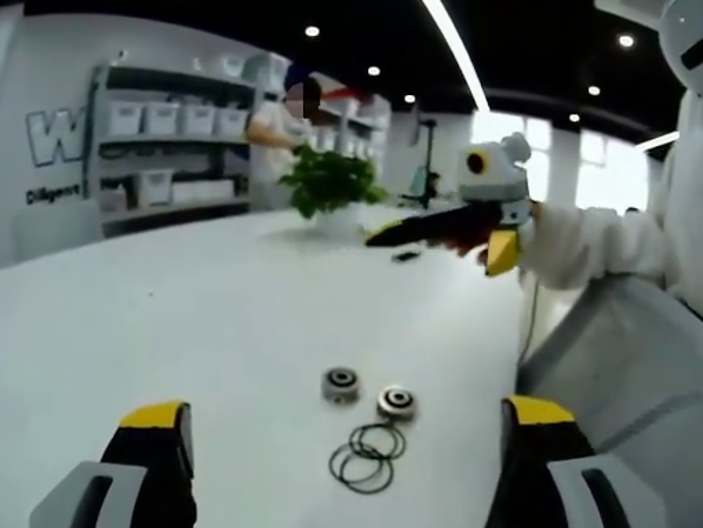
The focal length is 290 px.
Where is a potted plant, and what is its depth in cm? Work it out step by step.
Pixel: (328, 181)
Edges: (302, 216), (356, 157)
Size in the image = √((356 − 302)² + (216 − 157)²) = 80 px
Actual size ≈ 26.5 cm
Distance from the camera = focal length × actual size / size in the image = 290 × 26.5 / 80 = 96.1 cm
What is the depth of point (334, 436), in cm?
24.0
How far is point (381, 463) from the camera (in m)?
0.211
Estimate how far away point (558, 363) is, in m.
0.288
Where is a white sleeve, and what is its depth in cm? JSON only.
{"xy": [579, 246], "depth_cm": 26.3}
